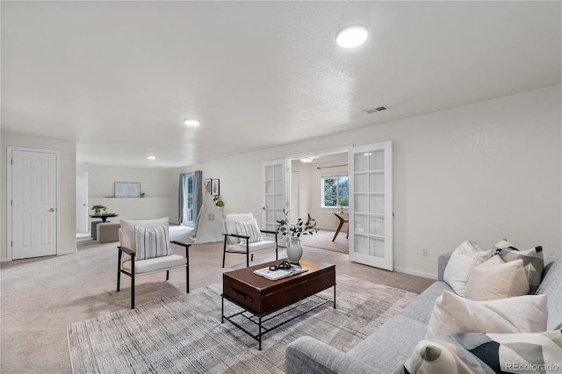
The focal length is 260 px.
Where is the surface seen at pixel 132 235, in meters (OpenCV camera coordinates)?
(-1.83, 0.60, 3.15)

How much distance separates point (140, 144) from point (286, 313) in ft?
16.1

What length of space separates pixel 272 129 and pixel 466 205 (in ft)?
9.94

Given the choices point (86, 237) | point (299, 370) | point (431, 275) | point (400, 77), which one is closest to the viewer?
point (299, 370)

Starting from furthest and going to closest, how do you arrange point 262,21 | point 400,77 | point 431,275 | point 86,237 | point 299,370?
point 86,237, point 431,275, point 400,77, point 262,21, point 299,370

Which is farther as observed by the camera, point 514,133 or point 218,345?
point 514,133

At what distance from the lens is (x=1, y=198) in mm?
4586

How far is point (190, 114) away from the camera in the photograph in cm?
357

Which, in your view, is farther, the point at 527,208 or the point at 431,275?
the point at 431,275

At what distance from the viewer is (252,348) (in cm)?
203

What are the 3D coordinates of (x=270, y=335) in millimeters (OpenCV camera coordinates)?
(-95, 1283, 2215)

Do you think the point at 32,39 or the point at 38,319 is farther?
the point at 38,319

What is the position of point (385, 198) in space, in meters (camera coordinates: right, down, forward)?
(1.63, 0.18, 3.99)

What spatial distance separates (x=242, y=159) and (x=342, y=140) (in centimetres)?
320

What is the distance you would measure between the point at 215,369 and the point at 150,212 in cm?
1002

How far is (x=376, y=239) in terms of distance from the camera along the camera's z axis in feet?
13.8

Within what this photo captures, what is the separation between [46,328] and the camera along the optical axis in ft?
7.72

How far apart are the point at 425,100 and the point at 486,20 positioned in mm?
1478

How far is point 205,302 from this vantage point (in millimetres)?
2879

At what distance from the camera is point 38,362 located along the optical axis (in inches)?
74.7

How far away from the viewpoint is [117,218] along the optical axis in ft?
31.0

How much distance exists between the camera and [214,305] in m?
2.80

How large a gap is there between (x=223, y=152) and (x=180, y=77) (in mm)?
4410
